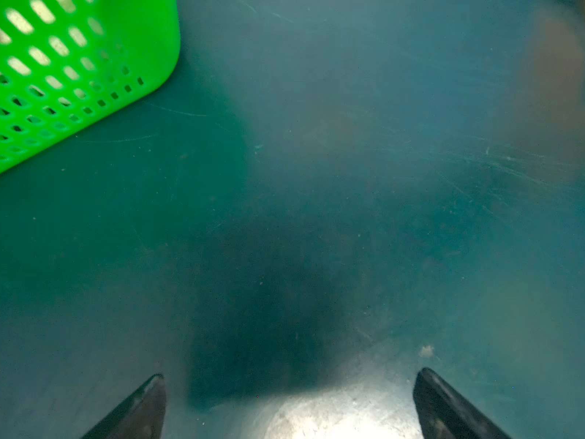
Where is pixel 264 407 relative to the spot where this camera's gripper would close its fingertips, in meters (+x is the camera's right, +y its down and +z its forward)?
(-0.013, 0.035, 0.030)

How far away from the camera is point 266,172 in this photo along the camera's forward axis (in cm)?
14.6

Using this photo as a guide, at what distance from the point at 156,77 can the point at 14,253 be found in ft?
0.369

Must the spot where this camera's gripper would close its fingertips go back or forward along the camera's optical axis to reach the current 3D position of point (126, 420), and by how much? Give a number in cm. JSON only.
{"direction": "back", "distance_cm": 2.5}

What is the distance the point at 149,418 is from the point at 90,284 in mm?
82

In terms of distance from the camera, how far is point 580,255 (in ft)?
0.513

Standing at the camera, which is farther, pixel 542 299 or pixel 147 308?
pixel 542 299

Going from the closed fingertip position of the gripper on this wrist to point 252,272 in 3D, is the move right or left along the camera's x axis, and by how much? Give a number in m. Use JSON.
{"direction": "left", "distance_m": 0.020}

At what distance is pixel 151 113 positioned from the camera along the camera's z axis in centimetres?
14.6

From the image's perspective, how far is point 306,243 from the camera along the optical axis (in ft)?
0.460

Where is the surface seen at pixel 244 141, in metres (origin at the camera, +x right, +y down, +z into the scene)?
(-0.029, -0.043, 0.148)

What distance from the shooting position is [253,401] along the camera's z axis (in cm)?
12.2

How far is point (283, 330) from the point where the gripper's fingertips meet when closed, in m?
0.039

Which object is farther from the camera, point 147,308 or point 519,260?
point 519,260

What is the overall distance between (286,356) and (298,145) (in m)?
0.113

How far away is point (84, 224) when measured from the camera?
0.130 meters

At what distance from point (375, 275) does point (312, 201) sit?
54 mm

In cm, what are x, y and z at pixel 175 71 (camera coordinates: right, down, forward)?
(-7.1, -8.3, 15.3)

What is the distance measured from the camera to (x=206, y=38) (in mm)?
159

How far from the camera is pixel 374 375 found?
0.130 meters

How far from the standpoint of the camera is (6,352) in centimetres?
11.5

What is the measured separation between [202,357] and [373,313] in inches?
3.73

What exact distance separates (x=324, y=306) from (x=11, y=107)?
0.529ft

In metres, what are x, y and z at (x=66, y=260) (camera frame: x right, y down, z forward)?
(-0.118, 0.020, 0.126)
